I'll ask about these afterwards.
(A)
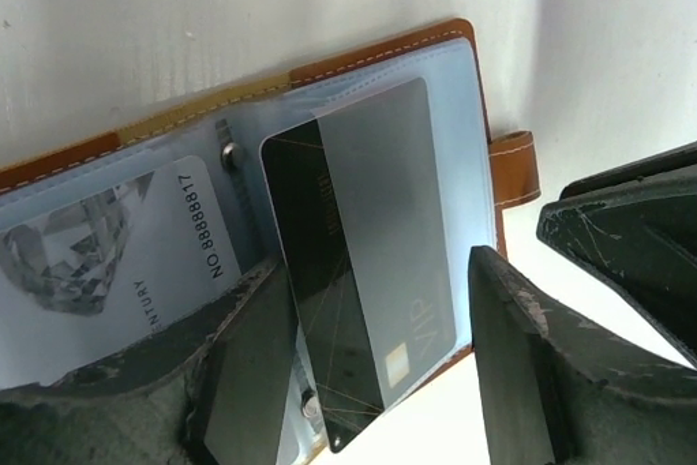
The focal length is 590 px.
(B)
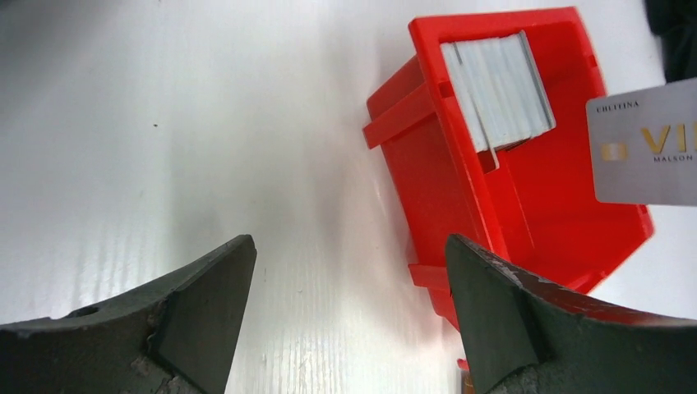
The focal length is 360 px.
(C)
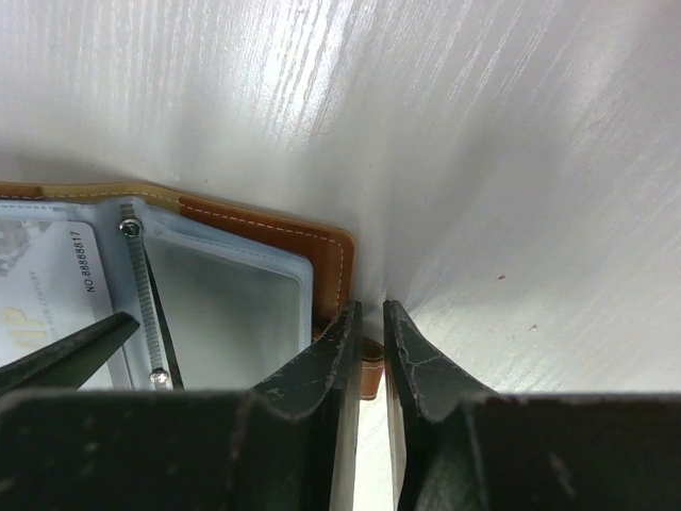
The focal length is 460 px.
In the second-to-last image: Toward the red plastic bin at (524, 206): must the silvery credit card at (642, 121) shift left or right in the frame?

left

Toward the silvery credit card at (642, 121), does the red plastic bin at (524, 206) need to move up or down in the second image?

up

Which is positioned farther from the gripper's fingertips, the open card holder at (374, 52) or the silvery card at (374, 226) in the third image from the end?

the open card holder

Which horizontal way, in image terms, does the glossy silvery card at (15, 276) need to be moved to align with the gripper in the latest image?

right

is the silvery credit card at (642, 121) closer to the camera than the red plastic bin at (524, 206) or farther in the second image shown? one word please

closer

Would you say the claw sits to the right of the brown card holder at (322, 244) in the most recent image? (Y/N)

Y

